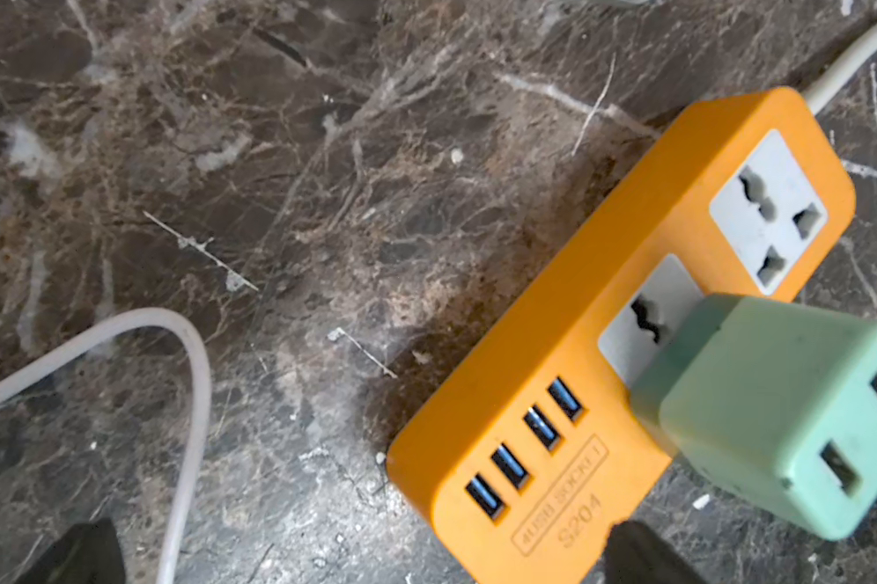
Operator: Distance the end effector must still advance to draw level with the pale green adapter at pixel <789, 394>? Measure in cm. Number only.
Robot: 3.4
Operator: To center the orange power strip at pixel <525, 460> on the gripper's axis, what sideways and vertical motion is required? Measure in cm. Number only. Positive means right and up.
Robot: (4.3, -3.1)
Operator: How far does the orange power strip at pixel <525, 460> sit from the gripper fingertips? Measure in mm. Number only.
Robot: 70
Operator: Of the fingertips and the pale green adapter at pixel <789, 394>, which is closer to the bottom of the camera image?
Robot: the fingertips
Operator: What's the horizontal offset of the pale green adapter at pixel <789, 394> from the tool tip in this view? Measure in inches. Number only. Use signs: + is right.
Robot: 3.6
